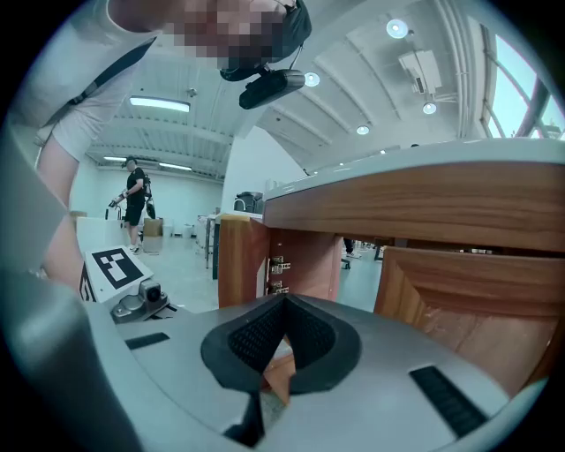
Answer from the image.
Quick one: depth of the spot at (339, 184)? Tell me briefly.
It's 18.5 cm away.

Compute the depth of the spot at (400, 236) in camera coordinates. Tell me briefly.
Around 11.7 cm.

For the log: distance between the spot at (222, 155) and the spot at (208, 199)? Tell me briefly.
About 211.0 cm, straight-line.

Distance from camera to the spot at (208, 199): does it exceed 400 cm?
Yes

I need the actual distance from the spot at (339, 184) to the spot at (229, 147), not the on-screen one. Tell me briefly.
roughly 398.8 cm

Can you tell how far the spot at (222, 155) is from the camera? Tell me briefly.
Roughly 401.1 cm.

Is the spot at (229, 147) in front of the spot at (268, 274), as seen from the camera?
No

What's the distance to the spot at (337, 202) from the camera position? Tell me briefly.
The spot at (337, 202) sits about 18.7 cm away.

